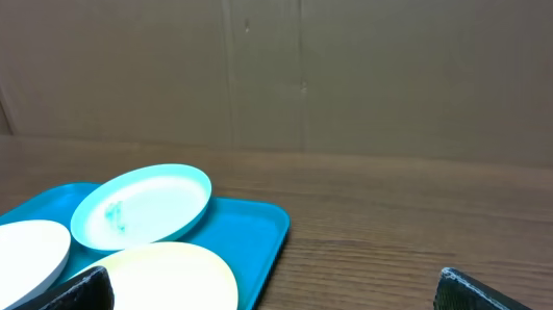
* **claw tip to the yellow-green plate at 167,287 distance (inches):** 11.5
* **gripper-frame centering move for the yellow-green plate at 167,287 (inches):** left by 4.3; down by 7.6
